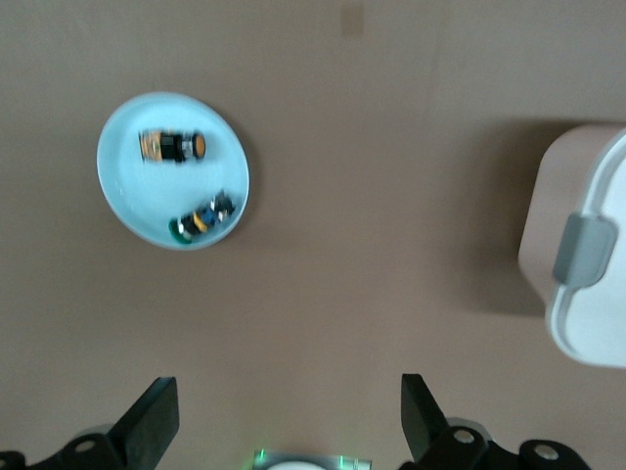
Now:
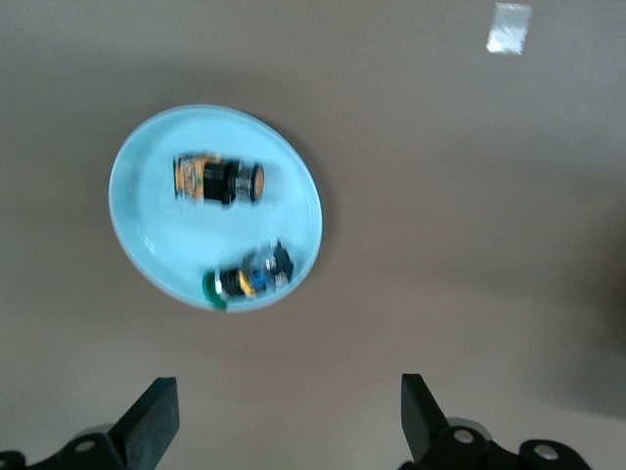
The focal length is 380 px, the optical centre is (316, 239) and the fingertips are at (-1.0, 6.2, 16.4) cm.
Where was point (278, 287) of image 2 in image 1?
[223, 222]
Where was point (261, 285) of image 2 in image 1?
[210, 221]
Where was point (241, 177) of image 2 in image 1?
[185, 141]
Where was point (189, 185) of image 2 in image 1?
[151, 151]
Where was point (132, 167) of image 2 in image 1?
[112, 146]
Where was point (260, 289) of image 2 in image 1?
[210, 224]
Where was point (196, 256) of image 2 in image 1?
[162, 207]
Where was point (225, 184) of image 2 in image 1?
[176, 148]
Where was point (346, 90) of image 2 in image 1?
[254, 75]
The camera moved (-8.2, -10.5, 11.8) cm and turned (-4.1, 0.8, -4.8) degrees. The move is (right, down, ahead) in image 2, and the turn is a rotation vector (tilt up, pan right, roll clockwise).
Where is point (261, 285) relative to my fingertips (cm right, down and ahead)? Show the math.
Same point in image 1: (210, 221)
Lens distortion: small
With the camera's turn undone = (210, 221) rotated by (4.1, -0.8, 4.8) degrees = (207, 184)
Disparity in y = 184 - 285 = -101 px
Pixels from centre = 184 - 239 = -55 px
Depth = (focal length * move down - pixels from centre * move ahead) / disparity = (380 * (-10.5) - (-55) * 11.8) / (-101) = (-3990 - (-649)) / (-101) = -3341 / (-101) = 33.1 cm
Right of the camera = (x - centre x) * depth / focal length = (261 - 316) * 33.1 / 380 = -4.8 cm
Down from the camera = (y - centre y) * depth / focal length = (285 - 239) * 33.1 / 380 = 4.0 cm
Offset = (right, down, depth) - fingertips = (-4.8, 4.0, 33.1) - (-1.0, 6.2, 16.4) = (-3.8, -2.2, 16.7) cm
Between the fingers? no
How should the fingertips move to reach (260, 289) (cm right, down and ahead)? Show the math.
Same point in image 1: (210, 224)
Lens distortion: small
With the camera's turn undone = (210, 224) rotated by (4.1, -0.8, 4.8) degrees = (206, 187)
Disparity in y = 187 - 289 = -102 px
Pixels from centre = 187 - 239 = -52 px
Depth = (focal length * move down - pixels from centre * move ahead) / disparity = (380 * (-10.5) - (-52) * 11.8) / (-102) = (-3990 - (-613.6)) / (-102) = -3376.4 / (-102) = 33.1 cm
Right of the camera = (x - centre x) * depth / focal length = (260 - 316) * 33.1 / 380 = -4.9 cm
Down from the camera = (y - centre y) * depth / focal length = (289 - 239) * 33.1 / 380 = 4.4 cm
Offset = (right, down, depth) - fingertips = (-4.9, 4.4, 33.1) - (-1.0, 6.2, 16.4) = (-3.9, -1.8, 16.7) cm
Between the fingers? no
